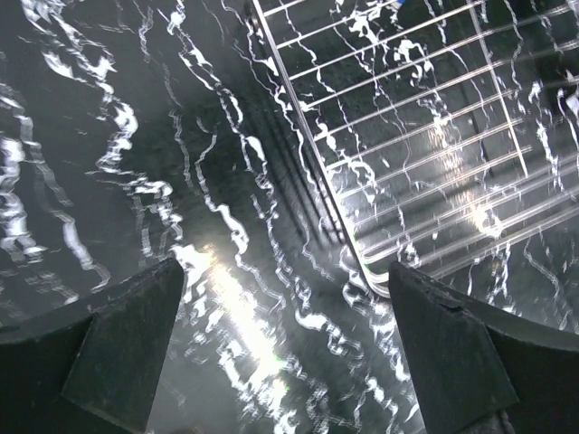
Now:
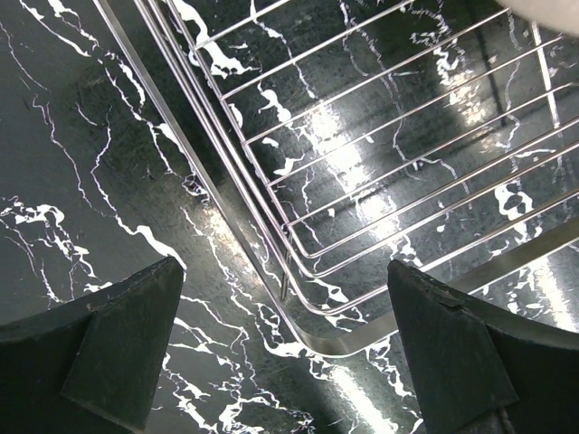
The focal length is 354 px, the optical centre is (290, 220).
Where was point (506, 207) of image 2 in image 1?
[483, 225]
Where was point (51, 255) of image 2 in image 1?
[153, 219]
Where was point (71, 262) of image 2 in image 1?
[165, 227]
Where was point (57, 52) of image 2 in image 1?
[193, 85]
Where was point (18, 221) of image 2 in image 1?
[137, 191]
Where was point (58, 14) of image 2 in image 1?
[200, 64]
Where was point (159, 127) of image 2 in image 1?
[247, 138]
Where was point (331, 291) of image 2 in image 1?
[351, 275]
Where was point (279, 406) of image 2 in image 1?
[300, 373]
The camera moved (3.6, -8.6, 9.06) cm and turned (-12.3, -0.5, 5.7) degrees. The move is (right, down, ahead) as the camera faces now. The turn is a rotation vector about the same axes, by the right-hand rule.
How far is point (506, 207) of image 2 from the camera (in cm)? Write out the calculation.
Same point in image 1: (483, 225)
Lens distortion: small
Corrected for the turn = (483, 225) rotated by (12.3, 0.5, -5.7) degrees = (488, 128)
Shift in y = 128 - 207 = -79 px
Pixels from centre = 128 - 220 = -92 px
Depth = (focal length * move down - pixels from centre * move ahead) / shift = (354 * (-8.6) - (-92) * 9.06) / (-79) = (-3044.4 - (-833.52)) / (-79) = -2210.88 / (-79) = 28.0 cm
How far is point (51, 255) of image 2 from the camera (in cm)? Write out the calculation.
Same point in image 1: (153, 219)
Lens distortion: small
Corrected for the turn = (153, 219) rotated by (12.3, 0.5, -5.7) degrees = (151, 156)
Shift in x = 151 - 51 = 100 px
Pixels from centre = 151 - 290 = -139 px
Depth = (focal length * move right - pixels from centre * move ahead) / shift = (354 * 3.6 - (-139) * 9.06) / 100 = (1274.4 - (-1259.34)) / 100 = 2533.74 / 100 = 25.3 cm
